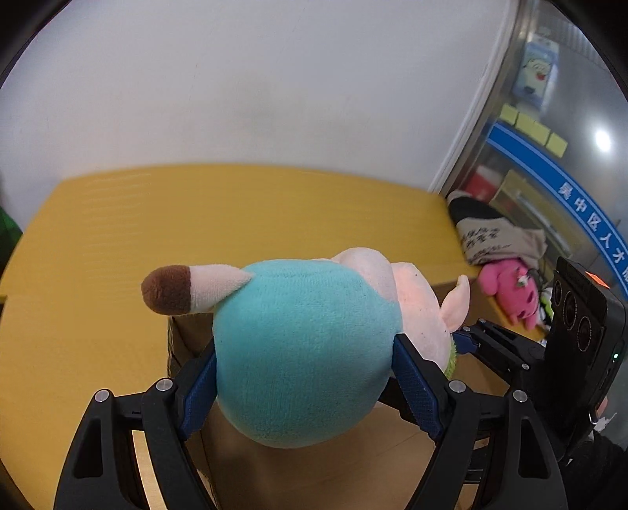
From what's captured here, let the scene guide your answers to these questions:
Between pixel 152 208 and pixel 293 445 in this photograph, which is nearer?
pixel 293 445

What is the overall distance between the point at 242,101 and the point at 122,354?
1.769 feet

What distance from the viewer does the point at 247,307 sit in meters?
0.092

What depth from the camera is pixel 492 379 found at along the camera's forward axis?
30.0 centimetres

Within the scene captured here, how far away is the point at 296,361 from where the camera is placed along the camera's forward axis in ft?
0.295

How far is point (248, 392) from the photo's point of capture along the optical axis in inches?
3.52

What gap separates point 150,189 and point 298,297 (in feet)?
1.574

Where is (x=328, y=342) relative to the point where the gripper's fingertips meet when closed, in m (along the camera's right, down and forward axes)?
(0.007, -0.006, -0.038)

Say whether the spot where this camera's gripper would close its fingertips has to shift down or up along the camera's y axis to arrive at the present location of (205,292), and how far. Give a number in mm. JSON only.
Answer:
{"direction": "up", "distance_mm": 27}

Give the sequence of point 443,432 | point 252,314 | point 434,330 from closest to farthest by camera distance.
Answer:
point 443,432, point 252,314, point 434,330

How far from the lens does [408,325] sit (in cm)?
12.6

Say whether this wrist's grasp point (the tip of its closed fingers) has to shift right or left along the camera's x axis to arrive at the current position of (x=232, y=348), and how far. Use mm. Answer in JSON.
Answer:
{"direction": "left", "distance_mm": 31}

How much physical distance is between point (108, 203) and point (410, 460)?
0.636m

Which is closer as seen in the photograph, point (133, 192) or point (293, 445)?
point (293, 445)

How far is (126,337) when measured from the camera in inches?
8.16

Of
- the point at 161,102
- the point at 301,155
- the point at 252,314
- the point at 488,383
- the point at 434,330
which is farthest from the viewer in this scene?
the point at 301,155

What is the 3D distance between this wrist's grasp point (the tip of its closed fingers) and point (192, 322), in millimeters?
113

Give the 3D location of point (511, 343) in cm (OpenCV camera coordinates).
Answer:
(16.6, 6.0, 14.1)

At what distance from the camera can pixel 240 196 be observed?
45.6 cm

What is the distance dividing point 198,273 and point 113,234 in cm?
35.4

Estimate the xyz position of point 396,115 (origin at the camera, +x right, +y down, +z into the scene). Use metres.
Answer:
(0.259, -0.467, 0.583)

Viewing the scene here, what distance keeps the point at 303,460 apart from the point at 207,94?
64.7 centimetres

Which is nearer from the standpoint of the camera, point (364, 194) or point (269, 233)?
point (269, 233)

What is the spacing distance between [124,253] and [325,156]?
55.9cm

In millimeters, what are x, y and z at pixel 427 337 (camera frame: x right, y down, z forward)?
(68, 39, 125)

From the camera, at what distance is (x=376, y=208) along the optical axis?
583 millimetres

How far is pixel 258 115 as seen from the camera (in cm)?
47.8
